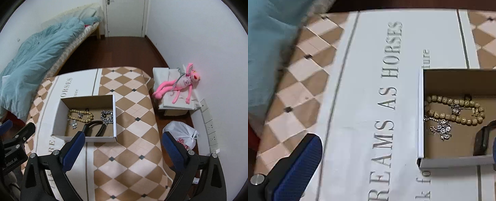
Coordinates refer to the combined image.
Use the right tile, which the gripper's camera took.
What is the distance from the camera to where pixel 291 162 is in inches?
3.60

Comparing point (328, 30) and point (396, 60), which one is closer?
point (396, 60)

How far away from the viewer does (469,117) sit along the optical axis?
29.4cm

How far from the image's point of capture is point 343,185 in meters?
0.281

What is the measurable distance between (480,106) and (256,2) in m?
0.438

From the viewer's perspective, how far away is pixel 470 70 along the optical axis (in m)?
0.256

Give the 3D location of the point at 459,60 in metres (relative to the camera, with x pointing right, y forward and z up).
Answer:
(0.157, 0.348, 0.070)

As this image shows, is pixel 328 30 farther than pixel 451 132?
Yes

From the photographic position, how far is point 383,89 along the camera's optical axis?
34.5 centimetres

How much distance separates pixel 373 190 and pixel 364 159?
0.150ft

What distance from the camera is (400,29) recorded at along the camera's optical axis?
1.334 ft

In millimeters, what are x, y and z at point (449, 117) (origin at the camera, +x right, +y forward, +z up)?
(113, 293, -27)

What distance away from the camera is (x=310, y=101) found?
357mm

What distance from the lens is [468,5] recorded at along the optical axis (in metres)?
1.053

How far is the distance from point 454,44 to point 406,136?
20.4cm

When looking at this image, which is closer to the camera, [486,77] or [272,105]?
[486,77]

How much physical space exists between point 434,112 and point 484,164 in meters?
0.110
